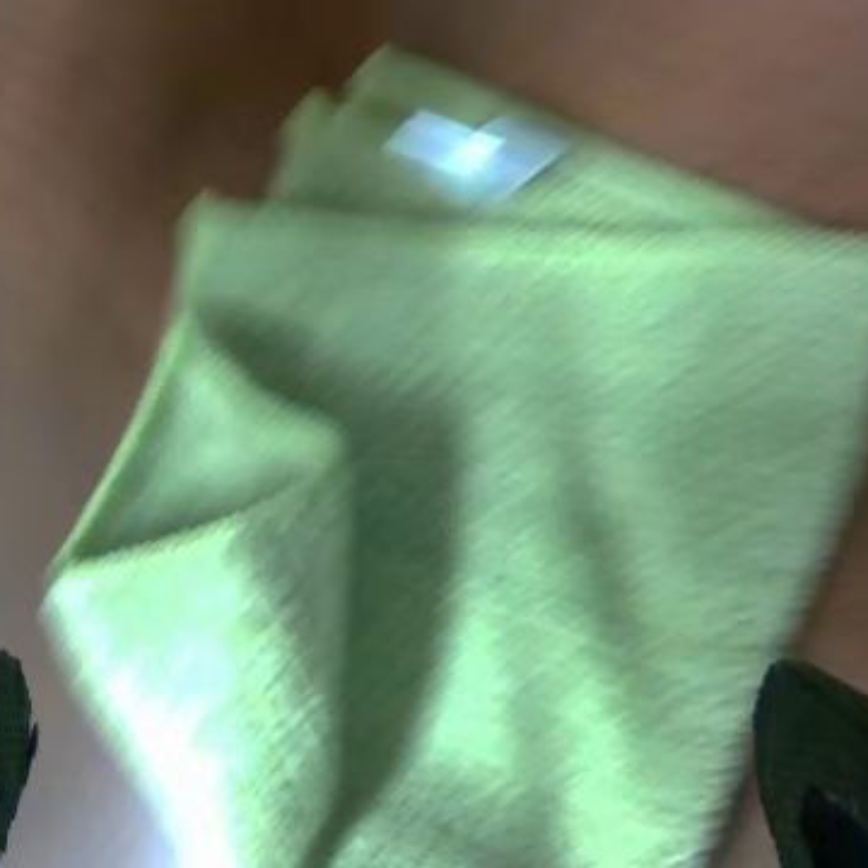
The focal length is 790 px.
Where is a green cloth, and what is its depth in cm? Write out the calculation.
Location: (442, 562)
Endpoints: (142, 399), (785, 642)
Apparent span = √((785 - 142)² + (642 - 399)²) = 687 px
Actual span ≈ 15.4 cm
Distance from the camera = focal length × actual span / apparent span = 790 × 15.4 / 687 = 17.7 cm
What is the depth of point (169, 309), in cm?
22.3
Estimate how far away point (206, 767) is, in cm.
15.2
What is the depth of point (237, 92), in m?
0.222
